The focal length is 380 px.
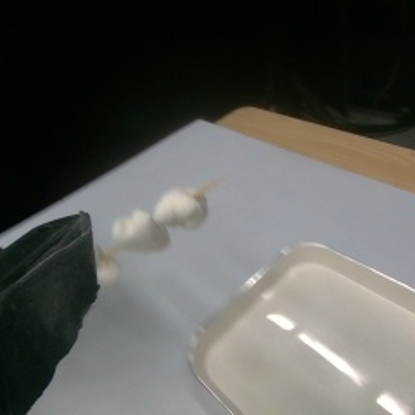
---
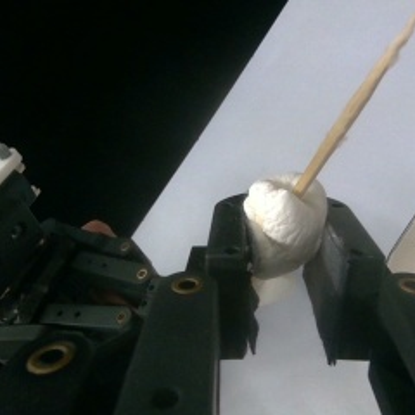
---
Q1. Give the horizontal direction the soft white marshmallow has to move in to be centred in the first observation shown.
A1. Right

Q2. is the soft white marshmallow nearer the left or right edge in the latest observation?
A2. Right

